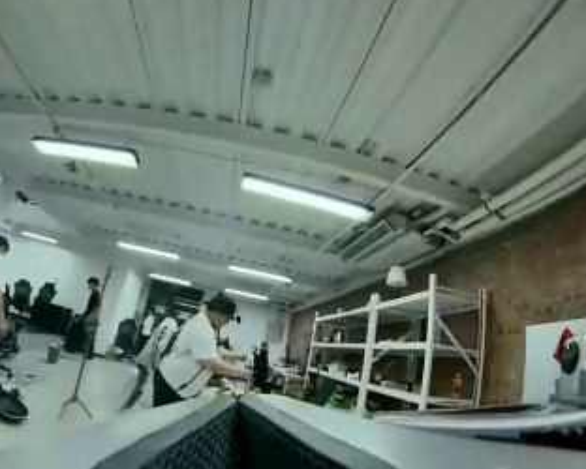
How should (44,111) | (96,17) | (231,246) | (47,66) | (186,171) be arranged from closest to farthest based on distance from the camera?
(96,17)
(47,66)
(44,111)
(186,171)
(231,246)

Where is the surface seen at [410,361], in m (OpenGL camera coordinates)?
(1.356, -1.385, -3.011)

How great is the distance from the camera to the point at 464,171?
2.439 metres

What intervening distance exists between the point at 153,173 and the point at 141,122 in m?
1.097

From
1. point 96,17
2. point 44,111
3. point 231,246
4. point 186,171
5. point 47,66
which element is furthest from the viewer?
point 231,246

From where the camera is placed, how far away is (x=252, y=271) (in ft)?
15.446

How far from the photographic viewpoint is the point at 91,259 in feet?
14.224

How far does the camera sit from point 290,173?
284.4cm

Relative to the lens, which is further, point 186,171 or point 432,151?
point 186,171

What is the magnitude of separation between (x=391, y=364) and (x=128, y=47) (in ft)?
13.075

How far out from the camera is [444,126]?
2.036 m

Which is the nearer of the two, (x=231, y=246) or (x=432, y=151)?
(x=432, y=151)

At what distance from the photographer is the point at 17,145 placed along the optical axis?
252.1 centimetres

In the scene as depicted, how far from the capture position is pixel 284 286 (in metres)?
4.832

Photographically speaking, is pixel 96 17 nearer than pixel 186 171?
Yes

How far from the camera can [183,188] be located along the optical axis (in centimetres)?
334.2

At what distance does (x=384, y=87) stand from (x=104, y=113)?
2195mm

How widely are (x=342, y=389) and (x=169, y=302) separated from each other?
119.46 inches

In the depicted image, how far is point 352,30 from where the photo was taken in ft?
4.855

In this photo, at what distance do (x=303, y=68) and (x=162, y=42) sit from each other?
3.063 ft

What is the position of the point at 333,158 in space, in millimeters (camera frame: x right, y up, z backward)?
(338, 624, -2360)

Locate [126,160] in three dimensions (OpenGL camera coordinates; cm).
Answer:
(-142.0, 68.0, -218.8)

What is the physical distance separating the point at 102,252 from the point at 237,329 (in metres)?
2.847
